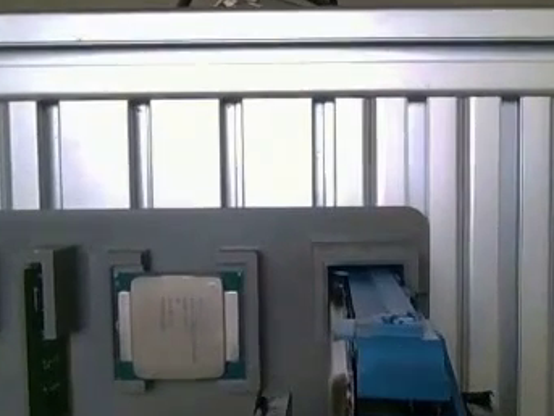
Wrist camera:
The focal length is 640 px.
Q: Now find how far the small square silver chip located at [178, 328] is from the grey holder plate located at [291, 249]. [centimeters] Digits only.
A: 5.6
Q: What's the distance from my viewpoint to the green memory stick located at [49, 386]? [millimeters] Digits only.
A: 258
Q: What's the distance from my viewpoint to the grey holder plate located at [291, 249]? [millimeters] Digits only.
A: 267
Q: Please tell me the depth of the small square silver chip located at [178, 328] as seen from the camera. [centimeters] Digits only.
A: 25.6
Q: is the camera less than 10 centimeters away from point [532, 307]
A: No
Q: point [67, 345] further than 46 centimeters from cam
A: No
